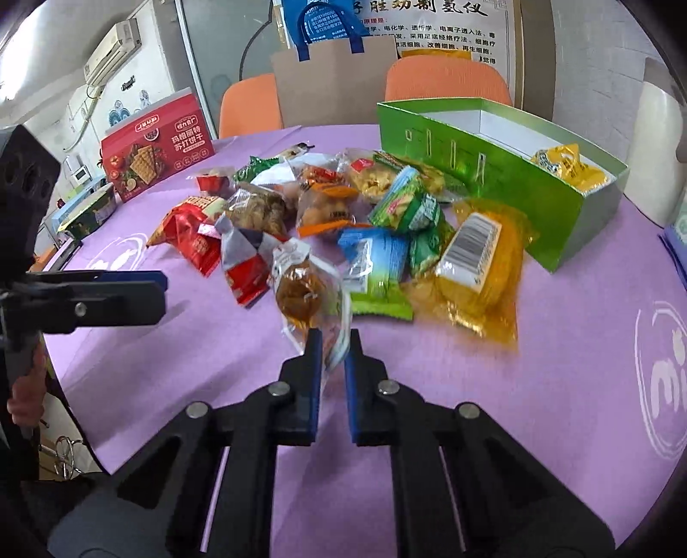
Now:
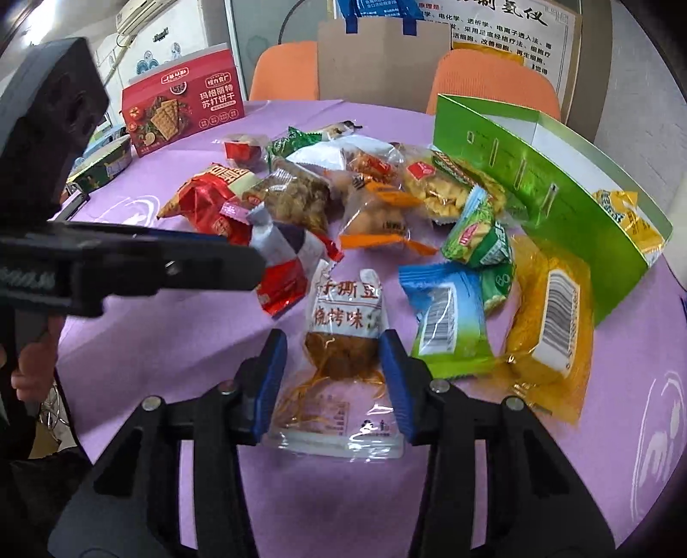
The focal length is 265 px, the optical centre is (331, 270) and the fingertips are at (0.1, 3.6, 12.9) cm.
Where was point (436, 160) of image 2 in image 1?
[377, 157]
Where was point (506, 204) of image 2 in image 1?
[445, 183]
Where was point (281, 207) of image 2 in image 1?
[245, 220]
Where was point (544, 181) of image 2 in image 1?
[476, 156]
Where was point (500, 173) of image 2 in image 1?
[439, 161]
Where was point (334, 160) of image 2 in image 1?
[288, 177]
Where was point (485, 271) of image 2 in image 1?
[419, 236]
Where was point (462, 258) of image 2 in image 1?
[391, 225]
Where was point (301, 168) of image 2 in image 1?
[259, 187]
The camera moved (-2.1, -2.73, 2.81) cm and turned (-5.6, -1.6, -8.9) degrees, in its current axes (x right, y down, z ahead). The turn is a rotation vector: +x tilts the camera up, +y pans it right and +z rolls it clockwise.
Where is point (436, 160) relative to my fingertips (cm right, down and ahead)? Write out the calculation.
Match in image 1: (377, 157)
Lens distortion: too large to triangulate
Depth ≈ 19.3 cm
Right of the camera ≈ 8.7 cm
Down from the camera ≈ -9.1 cm
Offset = (right, down, depth) − fingertips = (8.7, -9.1, 19.3) − (0.1, 3.6, 12.9) = (8.6, -12.7, 6.4) cm
If I closed now, would that point be between the fingertips? no
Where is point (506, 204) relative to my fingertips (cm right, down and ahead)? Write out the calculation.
Match in image 1: (445, 183)
Lens distortion: too large to triangulate
Depth ≈ 16.5 cm
Right of the camera ≈ 13.4 cm
Down from the camera ≈ -5.0 cm
Offset = (right, down, depth) − fingertips = (13.4, -5.0, 16.5) − (0.1, 3.6, 12.9) = (13.3, -8.6, 3.6) cm
If I closed now, would that point be between the fingertips? no
